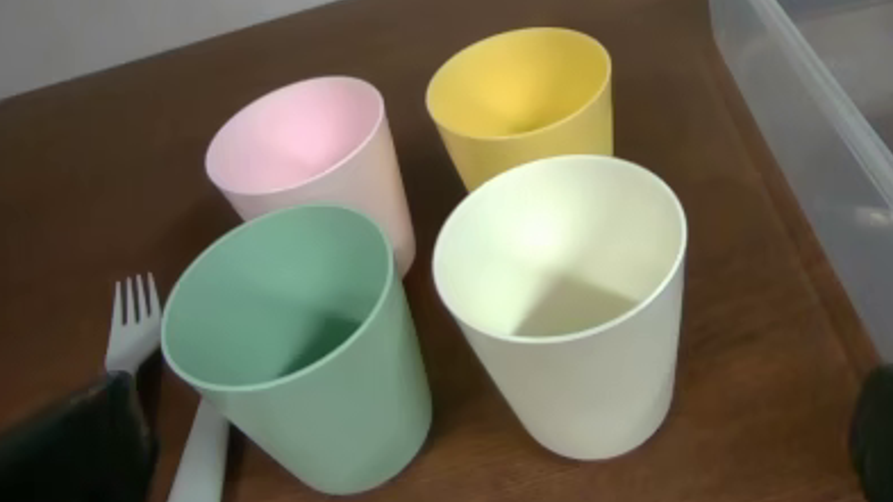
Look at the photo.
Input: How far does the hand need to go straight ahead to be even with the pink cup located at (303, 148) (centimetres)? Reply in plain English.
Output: Ignoring sideways offset, the pink cup located at (303, 148) is ahead of the fingertips along the approach axis by 23.4 centimetres.
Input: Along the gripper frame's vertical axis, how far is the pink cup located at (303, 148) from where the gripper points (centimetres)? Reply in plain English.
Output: In gripper coordinates, the vertical correction needed to align with the pink cup located at (303, 148) is 7.8 centimetres down.
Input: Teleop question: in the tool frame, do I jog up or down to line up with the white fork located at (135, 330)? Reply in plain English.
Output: For pointing at the white fork located at (135, 330), the required vertical shift in gripper coordinates is down.
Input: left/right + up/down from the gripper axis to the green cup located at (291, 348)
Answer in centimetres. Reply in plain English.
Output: Aligning the claw with the green cup located at (291, 348) in the gripper's frame takes 8.6 centimetres left and 12.8 centimetres down.
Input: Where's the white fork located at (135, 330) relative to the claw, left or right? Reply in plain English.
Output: Relative to the gripper, the white fork located at (135, 330) is on the left.
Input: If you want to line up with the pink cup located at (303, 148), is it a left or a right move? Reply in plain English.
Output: The side of the gripper that the pink cup located at (303, 148) is on is the left.
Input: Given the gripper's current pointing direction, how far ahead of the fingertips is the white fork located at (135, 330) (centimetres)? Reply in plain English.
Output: The forward distance from the fingertips along the gripper's axis to the white fork located at (135, 330) is 20.3 centimetres.
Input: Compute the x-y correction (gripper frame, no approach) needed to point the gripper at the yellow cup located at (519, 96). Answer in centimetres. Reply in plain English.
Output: To center the yellow cup located at (519, 96) on the tool axis, the gripper moves 0.4 centimetres right and 5.6 centimetres down.
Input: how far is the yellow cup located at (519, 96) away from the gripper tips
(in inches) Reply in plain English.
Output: The gap between the jaw tips and the yellow cup located at (519, 96) is about 9.8 inches.
